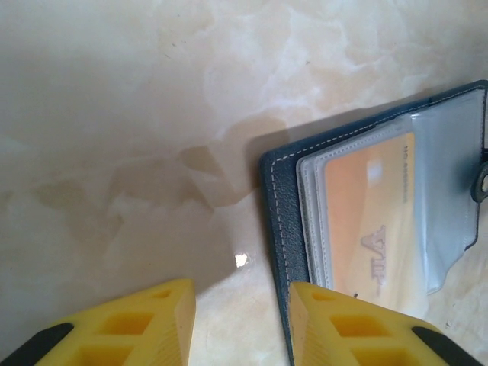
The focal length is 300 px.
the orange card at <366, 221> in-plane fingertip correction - 0.051 m right, 0.005 m up
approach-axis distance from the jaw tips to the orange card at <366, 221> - 0.034 m
